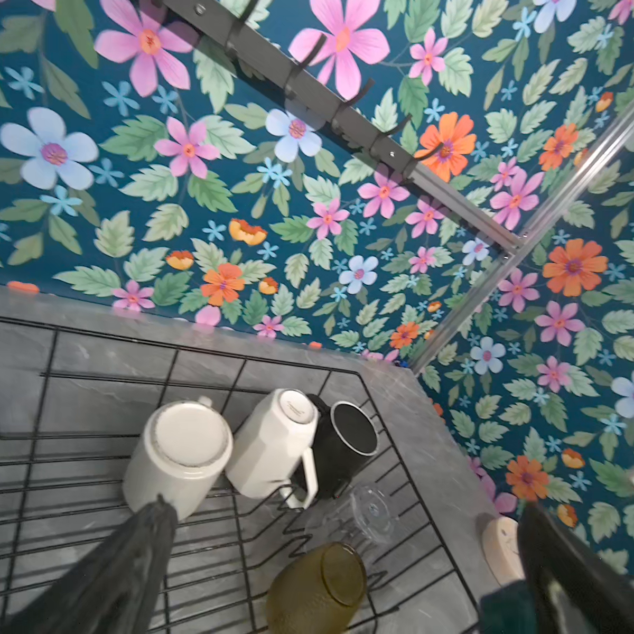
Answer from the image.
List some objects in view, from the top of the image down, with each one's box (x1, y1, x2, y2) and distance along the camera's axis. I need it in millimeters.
black hook rail: [163, 0, 523, 251], 373 mm
white mug: [226, 389, 319, 508], 382 mm
black mug: [292, 395, 379, 499], 439 mm
white mug: [123, 396, 234, 521], 330 mm
clear drinking glass: [307, 483, 399, 560], 381 mm
amber glass cup: [266, 543, 366, 634], 295 mm

